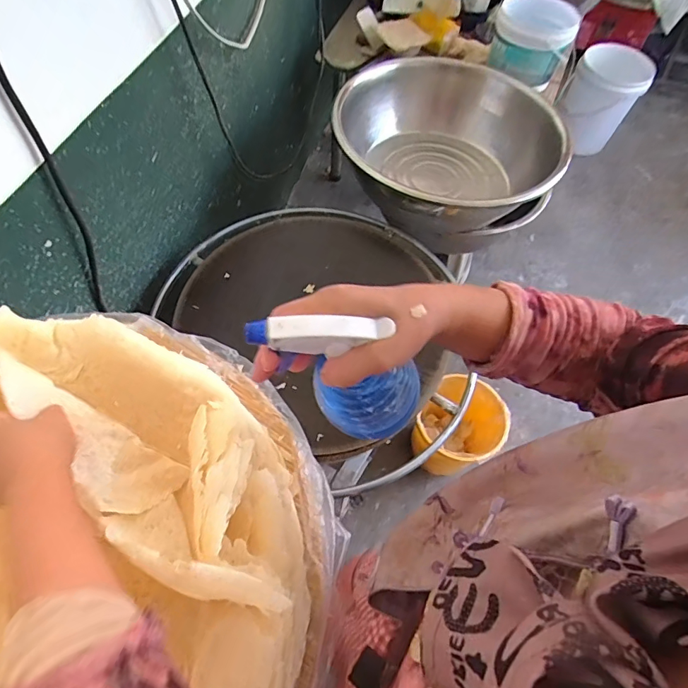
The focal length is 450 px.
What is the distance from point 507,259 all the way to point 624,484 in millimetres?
1645

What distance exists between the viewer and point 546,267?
5.776ft

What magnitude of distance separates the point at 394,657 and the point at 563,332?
29.9 centimetres

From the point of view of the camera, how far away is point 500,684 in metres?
0.172

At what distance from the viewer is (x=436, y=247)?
132.8 cm

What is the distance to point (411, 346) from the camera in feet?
1.002

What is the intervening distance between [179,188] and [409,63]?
756 mm

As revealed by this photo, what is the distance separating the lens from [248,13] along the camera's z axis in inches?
49.96

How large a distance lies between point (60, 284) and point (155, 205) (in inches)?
12.77

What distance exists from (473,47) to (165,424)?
1604mm

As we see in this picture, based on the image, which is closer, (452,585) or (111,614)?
(452,585)

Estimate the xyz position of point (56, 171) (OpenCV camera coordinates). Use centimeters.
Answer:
(-45.7, -27.4, 71.6)

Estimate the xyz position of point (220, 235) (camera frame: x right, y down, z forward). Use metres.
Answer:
(-0.314, -0.273, 1.142)

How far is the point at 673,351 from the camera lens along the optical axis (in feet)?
1.023

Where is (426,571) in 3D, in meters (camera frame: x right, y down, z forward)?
(0.071, 0.195, 0.382)

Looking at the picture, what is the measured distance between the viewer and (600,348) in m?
0.373

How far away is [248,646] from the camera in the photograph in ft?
1.077

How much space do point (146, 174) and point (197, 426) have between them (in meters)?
0.758

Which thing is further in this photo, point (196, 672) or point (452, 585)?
point (196, 672)

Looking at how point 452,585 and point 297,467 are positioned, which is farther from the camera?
point 297,467

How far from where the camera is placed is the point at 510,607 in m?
0.202

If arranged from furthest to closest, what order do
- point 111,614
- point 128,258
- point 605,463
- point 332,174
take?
1. point 332,174
2. point 128,258
3. point 605,463
4. point 111,614

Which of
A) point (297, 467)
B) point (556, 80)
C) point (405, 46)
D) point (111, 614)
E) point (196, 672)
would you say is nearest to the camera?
point (111, 614)
